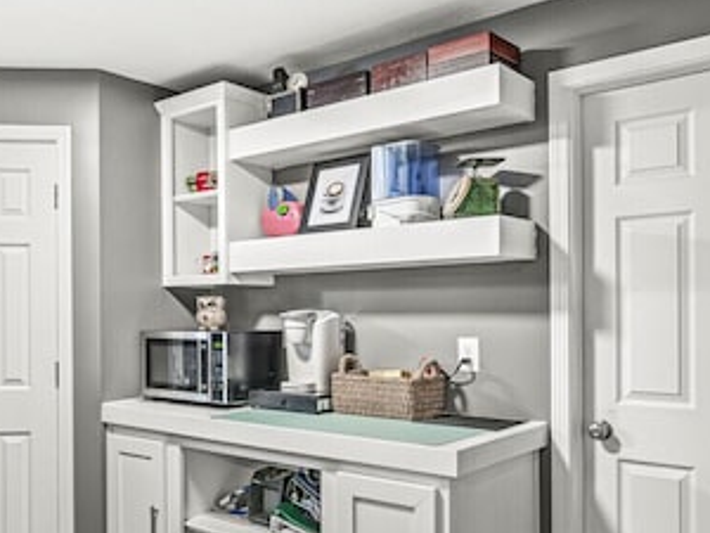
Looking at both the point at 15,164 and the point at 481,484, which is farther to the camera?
the point at 15,164

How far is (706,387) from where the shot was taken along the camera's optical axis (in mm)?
2602

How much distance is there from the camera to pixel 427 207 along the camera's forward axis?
9.51ft

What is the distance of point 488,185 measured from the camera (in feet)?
9.20

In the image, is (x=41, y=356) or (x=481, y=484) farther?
(x=41, y=356)

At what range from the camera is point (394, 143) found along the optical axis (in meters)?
3.03

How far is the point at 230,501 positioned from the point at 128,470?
0.43 metres

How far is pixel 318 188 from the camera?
3.27 meters

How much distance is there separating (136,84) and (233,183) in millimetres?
646

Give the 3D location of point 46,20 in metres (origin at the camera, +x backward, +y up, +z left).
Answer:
(-2.78, 0.84, 1.05)

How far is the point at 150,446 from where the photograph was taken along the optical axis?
10.2 ft

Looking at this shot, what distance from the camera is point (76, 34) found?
9.64ft

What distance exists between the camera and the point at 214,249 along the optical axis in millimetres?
3692

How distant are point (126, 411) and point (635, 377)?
1.83 meters

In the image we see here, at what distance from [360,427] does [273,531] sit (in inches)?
19.7

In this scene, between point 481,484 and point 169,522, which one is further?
point 169,522

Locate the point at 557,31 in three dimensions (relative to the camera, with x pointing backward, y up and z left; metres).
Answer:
(-2.87, 0.75, -0.63)

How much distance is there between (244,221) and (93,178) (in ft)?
2.11

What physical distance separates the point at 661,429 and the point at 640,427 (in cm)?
6

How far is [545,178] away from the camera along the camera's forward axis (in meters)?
2.88

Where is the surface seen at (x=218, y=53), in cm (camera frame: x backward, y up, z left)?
(-325, 82, 53)
